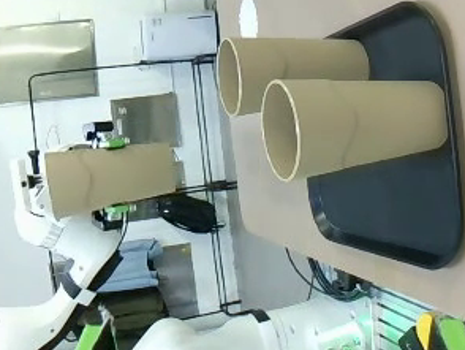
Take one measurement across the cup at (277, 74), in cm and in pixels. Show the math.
Real size ≈ 16.9 cm
Edges: (219, 78), (369, 70)
Size in the image = √((369 - 219)² + (78 - 70)²) = 150 px
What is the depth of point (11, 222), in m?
4.012
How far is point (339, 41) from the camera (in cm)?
62.7
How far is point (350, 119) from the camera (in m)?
0.461
